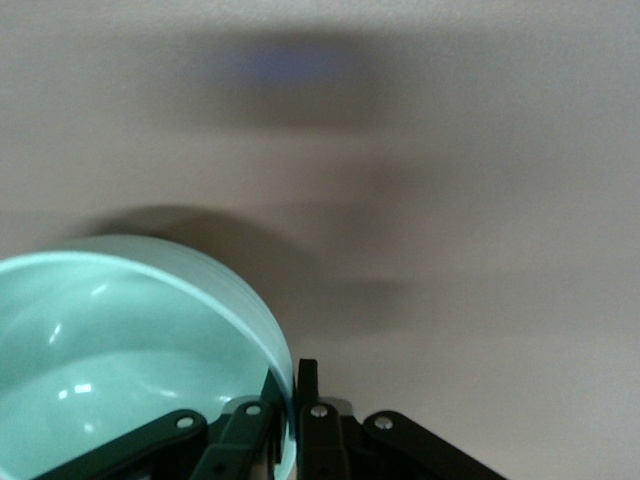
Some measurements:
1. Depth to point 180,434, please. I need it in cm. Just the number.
10
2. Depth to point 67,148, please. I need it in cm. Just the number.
15
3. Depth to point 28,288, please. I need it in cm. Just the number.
15
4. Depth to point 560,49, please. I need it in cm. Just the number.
14
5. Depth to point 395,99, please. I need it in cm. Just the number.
14
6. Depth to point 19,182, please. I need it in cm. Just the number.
16
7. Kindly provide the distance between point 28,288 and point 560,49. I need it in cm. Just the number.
22
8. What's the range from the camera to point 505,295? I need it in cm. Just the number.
19
